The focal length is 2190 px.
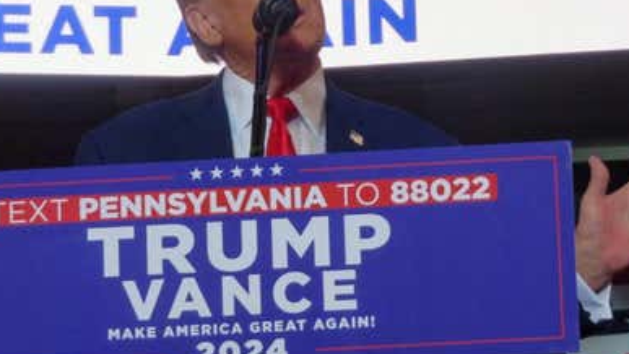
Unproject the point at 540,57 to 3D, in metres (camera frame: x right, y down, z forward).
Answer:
(1.38, -0.73, 13.40)

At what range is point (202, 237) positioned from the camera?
10.5ft

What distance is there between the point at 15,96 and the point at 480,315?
38.8ft

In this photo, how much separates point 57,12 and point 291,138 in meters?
9.92

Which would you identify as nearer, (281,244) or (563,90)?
(281,244)

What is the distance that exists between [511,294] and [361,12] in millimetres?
10342

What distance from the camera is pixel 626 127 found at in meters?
15.7

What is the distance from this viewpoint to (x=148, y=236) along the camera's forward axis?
10.6ft

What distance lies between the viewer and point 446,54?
525 inches

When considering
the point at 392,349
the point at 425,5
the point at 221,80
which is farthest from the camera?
the point at 425,5

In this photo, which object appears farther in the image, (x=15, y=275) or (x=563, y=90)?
(x=563, y=90)

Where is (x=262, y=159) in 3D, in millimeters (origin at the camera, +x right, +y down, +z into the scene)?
(-76, -25, 3210)

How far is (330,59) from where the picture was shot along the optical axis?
522 inches

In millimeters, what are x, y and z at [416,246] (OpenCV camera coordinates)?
(149, 100, 3192)

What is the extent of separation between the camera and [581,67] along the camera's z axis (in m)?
13.8

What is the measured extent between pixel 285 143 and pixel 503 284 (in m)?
0.61

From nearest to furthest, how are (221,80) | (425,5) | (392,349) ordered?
1. (392,349)
2. (221,80)
3. (425,5)

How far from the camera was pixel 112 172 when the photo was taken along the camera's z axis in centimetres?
321

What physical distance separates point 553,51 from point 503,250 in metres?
10.2

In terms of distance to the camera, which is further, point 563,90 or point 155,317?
point 563,90

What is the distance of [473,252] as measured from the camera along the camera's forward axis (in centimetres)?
319

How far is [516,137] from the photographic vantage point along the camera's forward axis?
1586 centimetres

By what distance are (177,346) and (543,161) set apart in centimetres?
60
